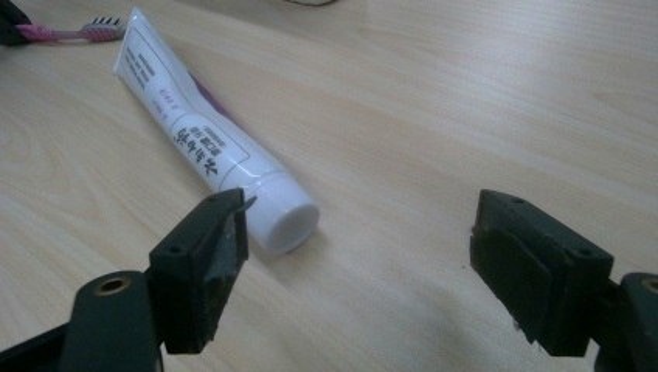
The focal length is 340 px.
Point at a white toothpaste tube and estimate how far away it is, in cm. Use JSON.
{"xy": [228, 158], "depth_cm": 13.7}
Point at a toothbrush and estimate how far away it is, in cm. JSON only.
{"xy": [103, 30], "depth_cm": 26.1}
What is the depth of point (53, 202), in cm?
17.6
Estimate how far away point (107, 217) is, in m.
0.166
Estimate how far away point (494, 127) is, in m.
0.171
